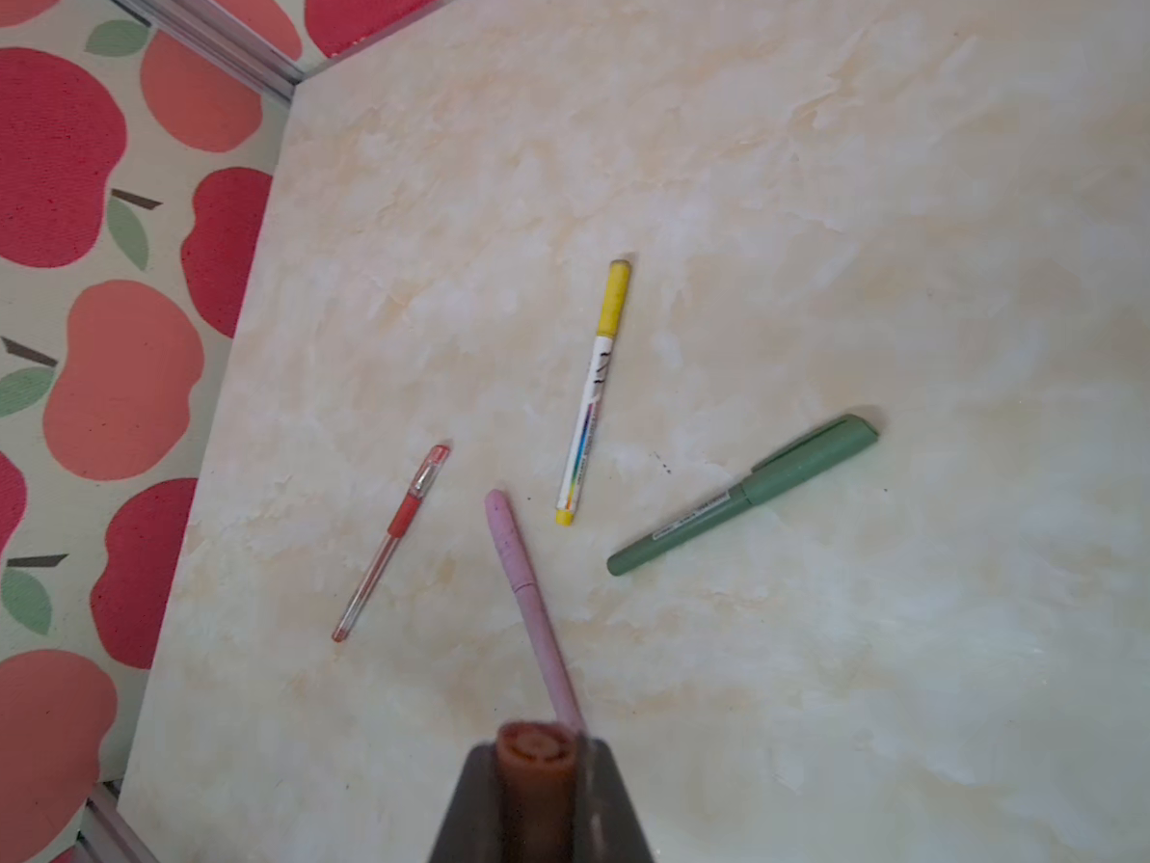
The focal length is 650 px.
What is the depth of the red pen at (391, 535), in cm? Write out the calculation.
Physical size ≈ 15.3 cm
Edges: (334, 640), (442, 445)
Apparent size = √((442 - 334)² + (640 - 445)²) = 223 px
Depth = focal length × physical size / apparent size = 650 × 15.3 / 223 = 44.6 cm
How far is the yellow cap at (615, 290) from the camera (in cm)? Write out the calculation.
Physical size ≈ 4.1 cm
Edges: (607, 335), (622, 260)
Apparent size = √((622 - 607)² + (335 - 260)²) = 76 px
Depth = focal length × physical size / apparent size = 650 × 4.1 / 76 = 35.1 cm
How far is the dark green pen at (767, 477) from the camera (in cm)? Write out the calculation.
Physical size ≈ 13.5 cm
Edges: (606, 565), (867, 424)
Apparent size = √((867 - 606)² + (565 - 424)²) = 297 px
Depth = focal length × physical size / apparent size = 650 × 13.5 / 297 = 29.5 cm
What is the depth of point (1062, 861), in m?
0.21
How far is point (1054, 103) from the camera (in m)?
0.26
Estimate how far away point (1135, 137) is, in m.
0.24
